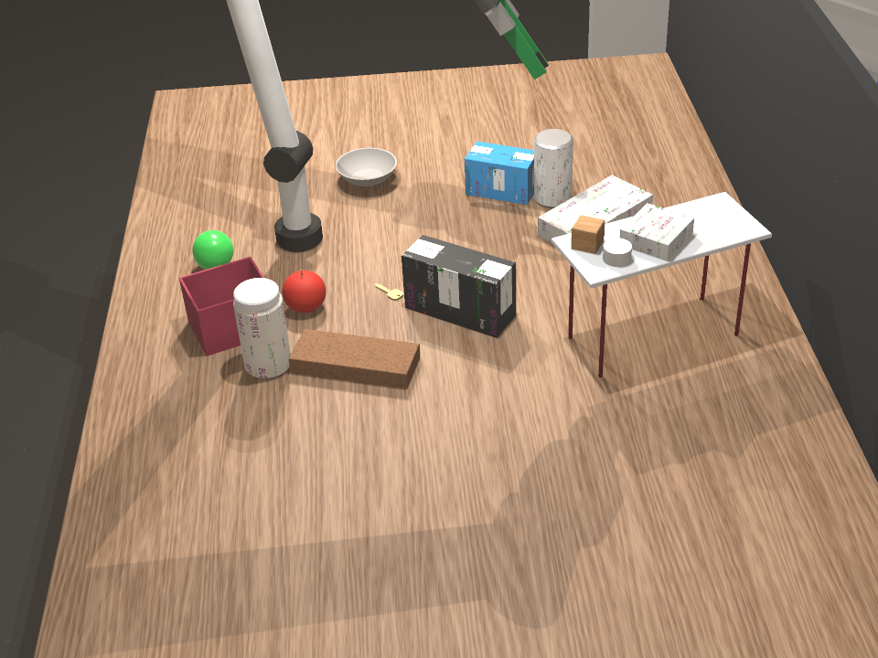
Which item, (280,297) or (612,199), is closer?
(280,297)

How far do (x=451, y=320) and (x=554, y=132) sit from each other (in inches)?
16.48

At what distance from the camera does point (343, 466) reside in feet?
5.571

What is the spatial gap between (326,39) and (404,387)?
254.6 centimetres

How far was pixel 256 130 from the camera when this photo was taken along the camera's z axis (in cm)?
243.2

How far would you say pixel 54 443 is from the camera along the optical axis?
265.3 cm

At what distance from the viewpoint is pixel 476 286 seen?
185.8 cm

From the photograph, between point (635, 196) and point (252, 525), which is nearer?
point (252, 525)

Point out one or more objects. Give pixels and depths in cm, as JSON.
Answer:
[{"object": "box", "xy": [355, 358], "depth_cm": 183.1}]

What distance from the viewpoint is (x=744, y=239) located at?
5.762 ft

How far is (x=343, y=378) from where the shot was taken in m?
1.836

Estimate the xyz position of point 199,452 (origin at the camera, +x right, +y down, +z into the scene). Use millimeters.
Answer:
(-330, 171, 1731)

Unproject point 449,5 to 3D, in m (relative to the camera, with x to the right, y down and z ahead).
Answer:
(0.036, -1.108, 4.292)

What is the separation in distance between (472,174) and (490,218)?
92 millimetres

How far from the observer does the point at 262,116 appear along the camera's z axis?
197.2cm

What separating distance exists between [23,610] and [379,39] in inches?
94.04

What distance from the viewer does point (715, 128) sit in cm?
228.2

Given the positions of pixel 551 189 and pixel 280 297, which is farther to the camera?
pixel 551 189
